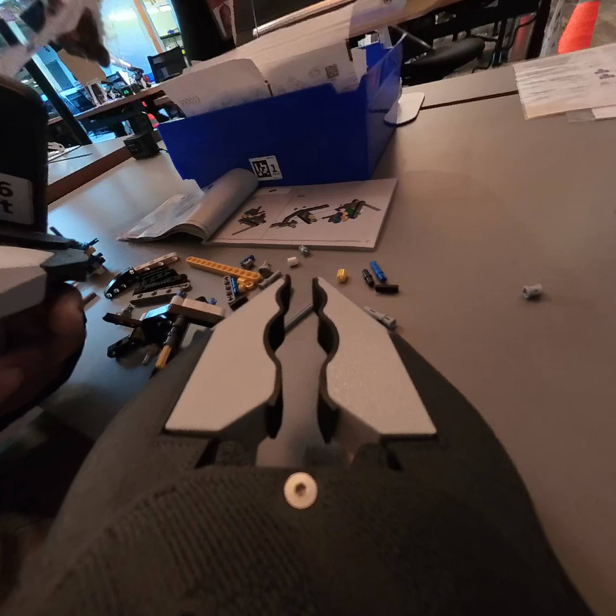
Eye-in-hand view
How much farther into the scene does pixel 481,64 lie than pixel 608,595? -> Roughly 115 inches farther from the camera.
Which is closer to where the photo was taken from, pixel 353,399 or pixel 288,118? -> Pixel 353,399 is closer to the camera.
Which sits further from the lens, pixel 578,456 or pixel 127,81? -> The farther one is pixel 127,81.
